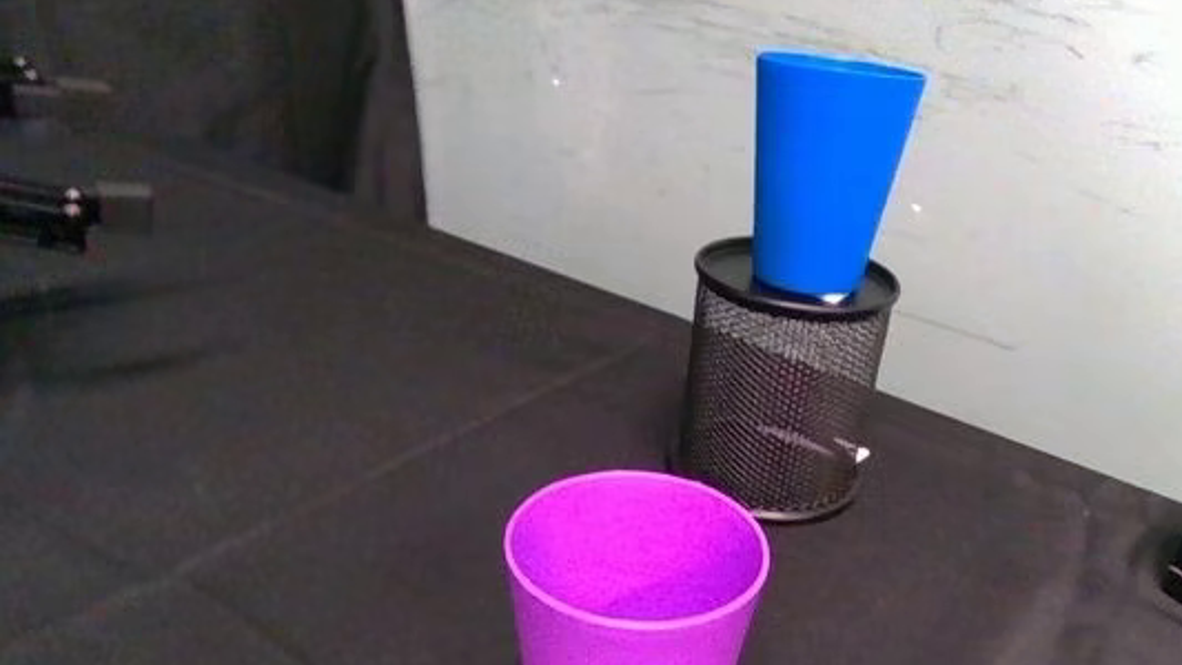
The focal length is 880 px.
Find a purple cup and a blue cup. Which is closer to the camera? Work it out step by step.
Purple cup: at (637, 568), depth ≈ 25.1 cm
Blue cup: at (834, 118), depth ≈ 30.2 cm
Comparison: 25.1 < 30.2
Answer: purple cup
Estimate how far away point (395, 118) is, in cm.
101.5
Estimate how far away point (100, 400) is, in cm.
39.1
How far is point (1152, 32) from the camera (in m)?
0.589
